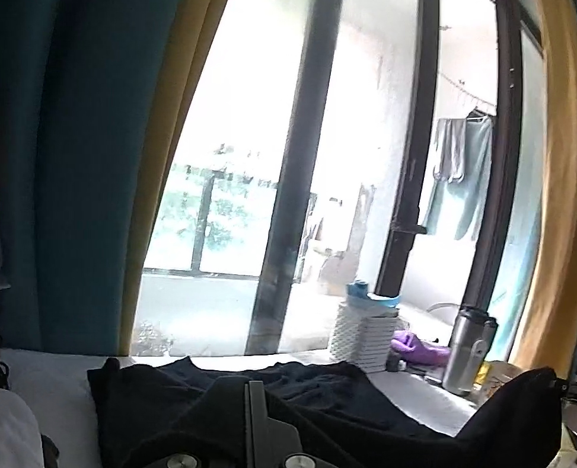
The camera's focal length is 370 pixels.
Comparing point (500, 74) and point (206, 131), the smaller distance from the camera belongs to point (206, 131).
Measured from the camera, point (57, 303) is 41.2 cm away.
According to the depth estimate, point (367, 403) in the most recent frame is 48.3 cm from the camera.
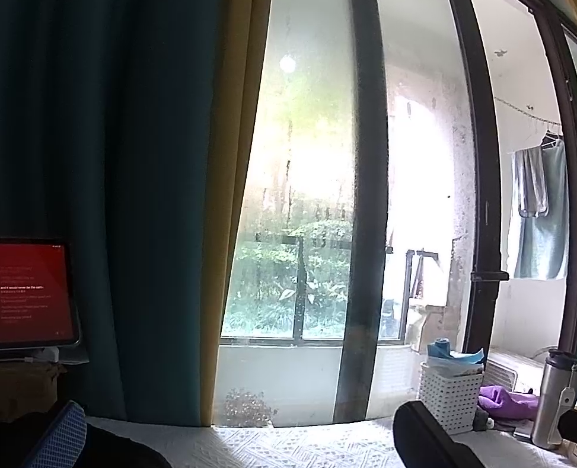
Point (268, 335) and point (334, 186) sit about 30.7 cm from each other.
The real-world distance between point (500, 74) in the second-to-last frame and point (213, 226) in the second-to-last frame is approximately 122.2 cm.
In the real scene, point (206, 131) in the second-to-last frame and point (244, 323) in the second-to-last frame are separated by 37.3 cm, point to point.
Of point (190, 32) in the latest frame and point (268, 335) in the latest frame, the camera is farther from point (268, 335) in the latest frame.
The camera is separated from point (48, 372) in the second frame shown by 33.4 cm.
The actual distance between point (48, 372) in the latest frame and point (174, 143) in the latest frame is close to 32.8 cm.
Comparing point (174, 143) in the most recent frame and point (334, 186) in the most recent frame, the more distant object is point (334, 186) in the most recent frame.
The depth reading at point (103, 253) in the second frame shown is 45.4 cm.
